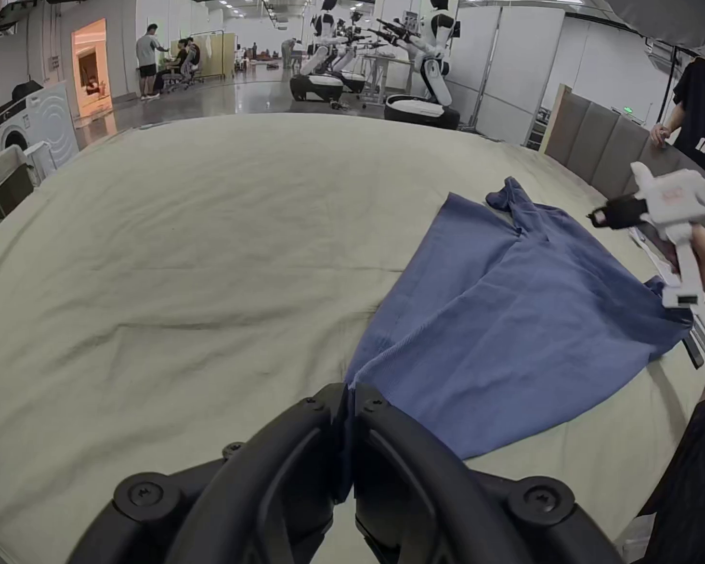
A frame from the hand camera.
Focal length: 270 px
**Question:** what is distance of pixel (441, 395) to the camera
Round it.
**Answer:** around 16 centimeters

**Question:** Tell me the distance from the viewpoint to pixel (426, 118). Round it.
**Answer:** around 213 centimeters

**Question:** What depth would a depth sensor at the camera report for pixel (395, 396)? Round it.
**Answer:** around 17 centimeters

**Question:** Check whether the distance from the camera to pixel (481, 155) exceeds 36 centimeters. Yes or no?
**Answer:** yes

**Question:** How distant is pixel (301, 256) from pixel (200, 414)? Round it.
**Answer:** around 19 centimeters

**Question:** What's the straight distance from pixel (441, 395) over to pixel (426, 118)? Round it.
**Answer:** around 258 centimeters

